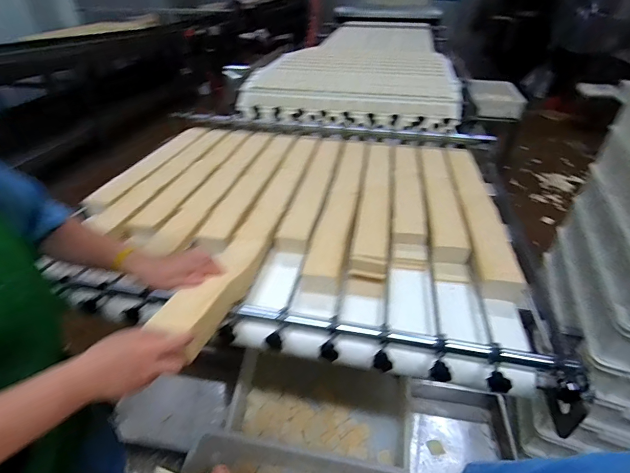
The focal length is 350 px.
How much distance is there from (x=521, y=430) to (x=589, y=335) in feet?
1.696

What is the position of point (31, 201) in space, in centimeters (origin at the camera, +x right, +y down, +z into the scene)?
(-49.9, -6.2, 62.0)

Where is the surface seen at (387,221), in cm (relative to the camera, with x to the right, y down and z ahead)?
(18.2, -3.8, 87.5)

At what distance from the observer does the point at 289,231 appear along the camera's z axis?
2.737ft

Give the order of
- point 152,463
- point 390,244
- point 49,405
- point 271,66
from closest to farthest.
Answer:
point 49,405
point 390,244
point 152,463
point 271,66

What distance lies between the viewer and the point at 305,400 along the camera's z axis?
1.434m

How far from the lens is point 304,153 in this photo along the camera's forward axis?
1.159 m

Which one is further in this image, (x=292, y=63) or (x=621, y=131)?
(x=292, y=63)

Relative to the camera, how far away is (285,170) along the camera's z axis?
1087 millimetres

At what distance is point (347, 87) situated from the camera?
6.516ft

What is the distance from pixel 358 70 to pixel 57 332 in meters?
1.899

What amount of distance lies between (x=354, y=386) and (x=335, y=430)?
0.173m

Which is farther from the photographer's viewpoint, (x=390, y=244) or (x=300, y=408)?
(x=300, y=408)

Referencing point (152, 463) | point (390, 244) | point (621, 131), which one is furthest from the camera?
point (152, 463)

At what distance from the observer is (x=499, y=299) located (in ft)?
2.329

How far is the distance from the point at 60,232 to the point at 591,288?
1350 mm

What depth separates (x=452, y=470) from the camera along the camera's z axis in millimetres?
1307

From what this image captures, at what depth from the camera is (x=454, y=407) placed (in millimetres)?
1487

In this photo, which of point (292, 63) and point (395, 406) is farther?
point (292, 63)

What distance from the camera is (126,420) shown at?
1.349 m

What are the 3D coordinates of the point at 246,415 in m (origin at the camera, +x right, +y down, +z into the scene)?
(-0.271, 0.707, 1.387)

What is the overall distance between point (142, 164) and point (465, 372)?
42.06 inches

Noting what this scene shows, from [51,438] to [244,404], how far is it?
0.869m
